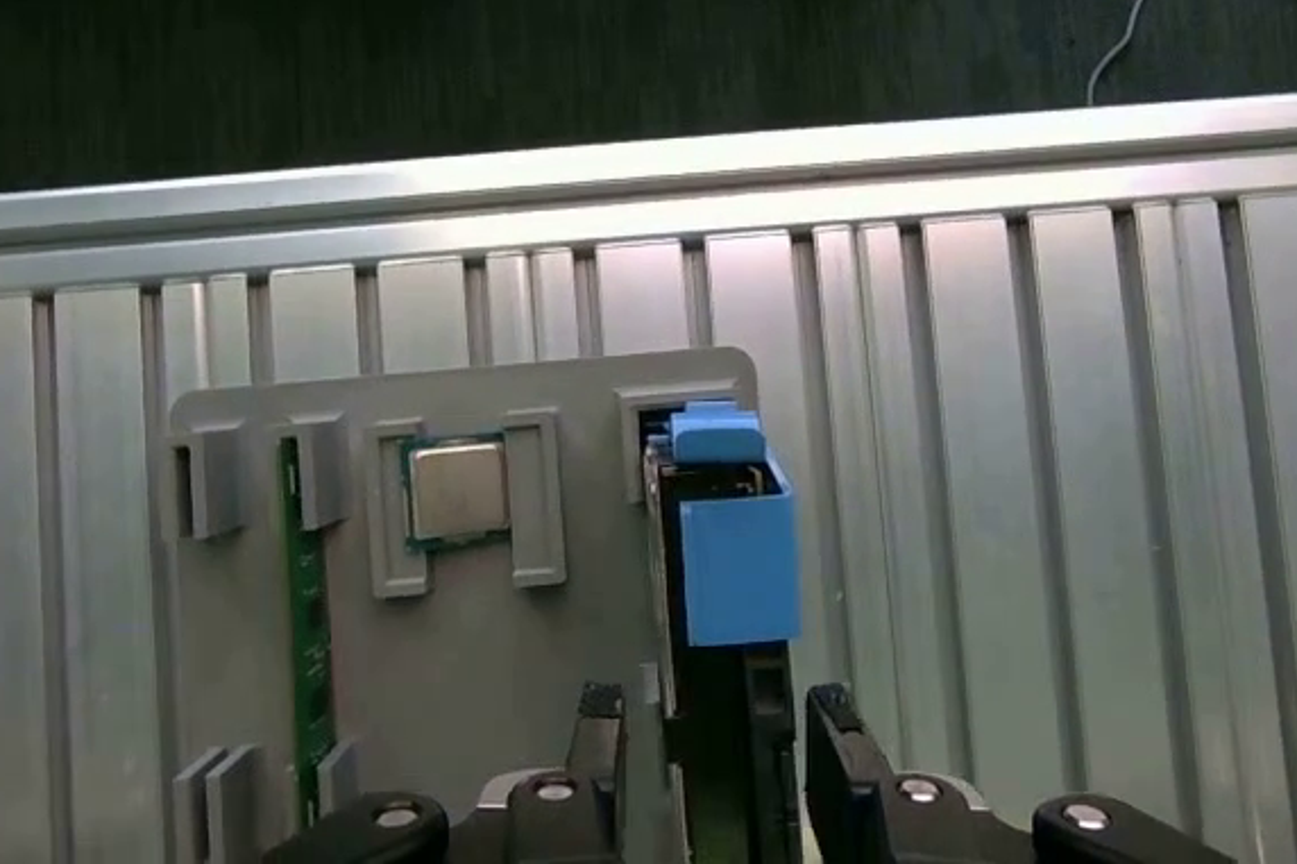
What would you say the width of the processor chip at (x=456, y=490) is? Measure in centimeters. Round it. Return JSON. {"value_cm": 3}
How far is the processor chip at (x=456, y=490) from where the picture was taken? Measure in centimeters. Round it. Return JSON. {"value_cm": 30}
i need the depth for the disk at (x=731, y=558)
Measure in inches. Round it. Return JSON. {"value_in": 6}
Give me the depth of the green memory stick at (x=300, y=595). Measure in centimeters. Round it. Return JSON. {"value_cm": 28}
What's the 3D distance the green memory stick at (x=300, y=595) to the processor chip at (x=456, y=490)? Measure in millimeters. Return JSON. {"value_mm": 58}
